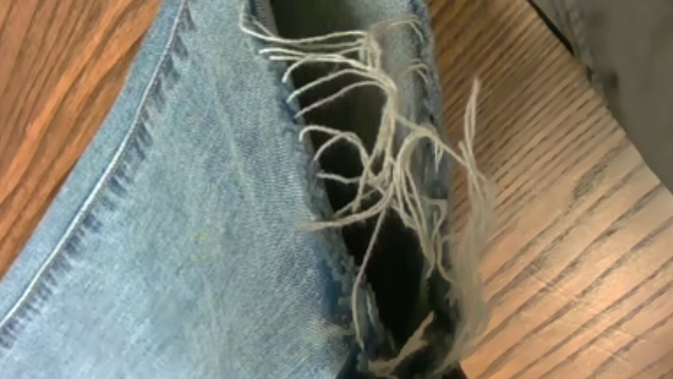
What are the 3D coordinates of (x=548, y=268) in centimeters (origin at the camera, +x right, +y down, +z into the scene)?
(7.9, 2.9, 20.7)

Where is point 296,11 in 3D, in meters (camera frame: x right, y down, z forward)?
(-0.012, -0.053, 0.170)

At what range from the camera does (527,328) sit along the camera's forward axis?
0.730 feet

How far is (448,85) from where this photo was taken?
0.606 ft

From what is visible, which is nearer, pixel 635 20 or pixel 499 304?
pixel 635 20

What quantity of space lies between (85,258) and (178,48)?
11.9 centimetres

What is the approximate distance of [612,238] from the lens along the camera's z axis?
19.3 centimetres

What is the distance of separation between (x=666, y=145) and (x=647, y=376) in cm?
11.7

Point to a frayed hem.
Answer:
[370, 156]

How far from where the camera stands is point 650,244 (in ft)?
0.622

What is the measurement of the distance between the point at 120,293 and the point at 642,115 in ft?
0.738

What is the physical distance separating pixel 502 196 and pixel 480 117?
31 millimetres

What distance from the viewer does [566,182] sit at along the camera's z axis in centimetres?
18.9

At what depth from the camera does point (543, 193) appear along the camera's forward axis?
193 millimetres

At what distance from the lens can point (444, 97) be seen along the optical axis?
187 millimetres

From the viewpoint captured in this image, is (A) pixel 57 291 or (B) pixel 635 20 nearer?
(B) pixel 635 20

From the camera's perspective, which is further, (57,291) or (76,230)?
(57,291)

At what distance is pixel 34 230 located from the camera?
27.8 centimetres
